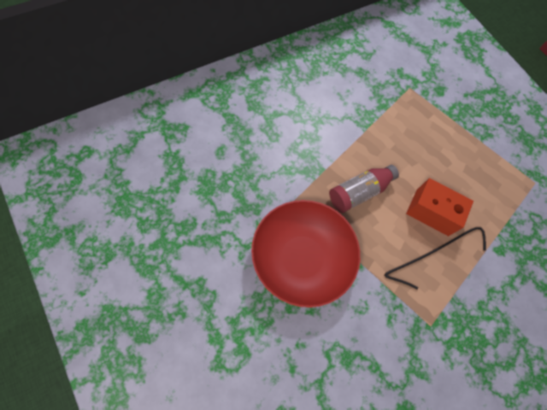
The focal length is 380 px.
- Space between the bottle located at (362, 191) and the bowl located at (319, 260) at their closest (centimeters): 1.9
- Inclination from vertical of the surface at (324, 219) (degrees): 45
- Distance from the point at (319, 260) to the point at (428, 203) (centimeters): 22.2
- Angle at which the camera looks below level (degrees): 68
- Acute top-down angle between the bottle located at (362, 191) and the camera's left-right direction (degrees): 29
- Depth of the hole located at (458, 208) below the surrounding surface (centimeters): 2.0
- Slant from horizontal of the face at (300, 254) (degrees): 0
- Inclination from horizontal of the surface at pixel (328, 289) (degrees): 42
